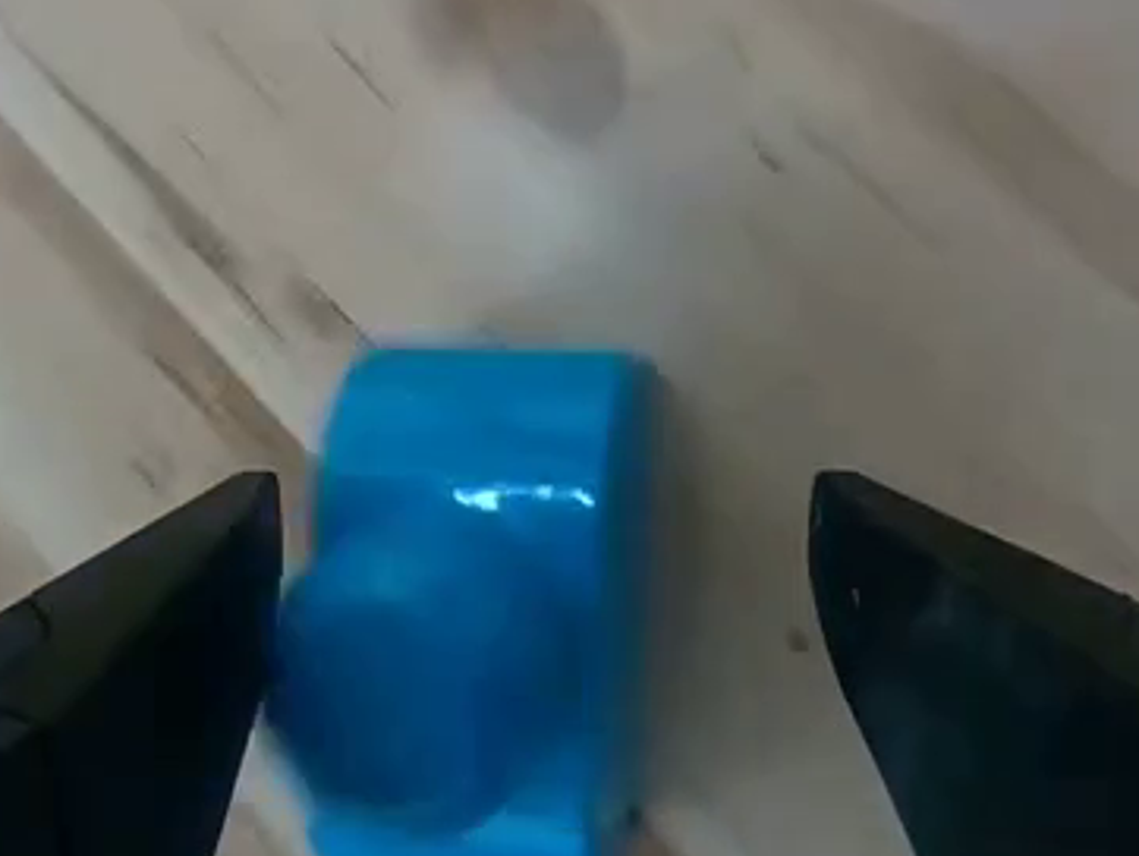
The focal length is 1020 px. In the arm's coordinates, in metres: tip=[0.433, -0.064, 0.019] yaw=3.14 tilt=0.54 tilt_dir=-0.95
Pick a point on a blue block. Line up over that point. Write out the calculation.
Blue block: pixel (451, 703)
Spot straight below the gripper: (557, 523)
Gap right in the image ≈ -0.006 m
Gap up in the image ≈ -0.015 m
Image right, in the arm's axes = (cos(yaw), sin(yaw)) = (cos(3.14), sin(3.14)) = (-1.000, 0.002)
Image up, in the arm's axes = (-sin(yaw), cos(yaw)) = (-0.002, -1.000)
Move = gap right × image right + gap up × image up = -0.006 × (-1.000, 0.002) + (-0.015) × (-0.002, -1.000) = (0.006, 0.015) m
Goal = tip + move = (0.433, -0.064) + (0.006, 0.015) = (0.439, -0.049) m
Length of the move = √(0.006² + 0.015²) = 0.016 m
Already lined up (within 0.02 m)? 0.016 < 0.02, so yes
